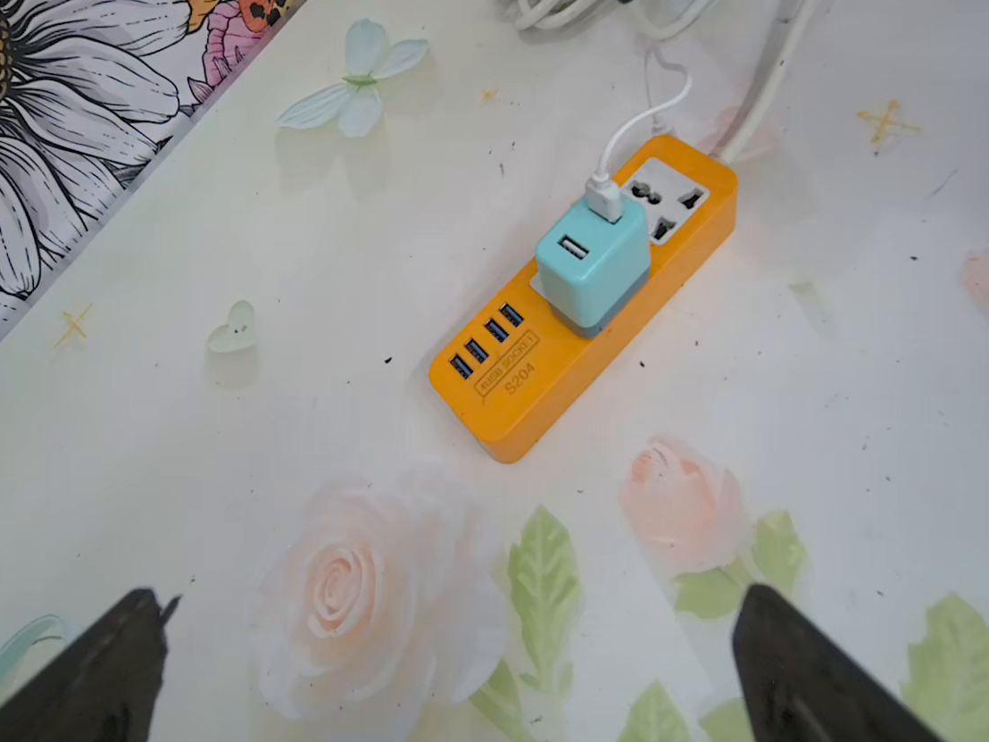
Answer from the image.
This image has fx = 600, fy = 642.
[request] How far does the TCP still need to travel forward to reach the level of the orange power strip at pixel (581, 361)? Report lengths in cm. Format: JSON
[reply] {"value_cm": 15.5}
[request] Estimate how much forward motion is left before the fingertips come level with the teal plug adapter at pixel (591, 269). Report lengths in cm. Format: JSON
[reply] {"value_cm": 13.7}
[request] Is the orange power strip at pixel (581, 361) to the gripper's left or to its right? Format: JSON
[reply] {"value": "right"}
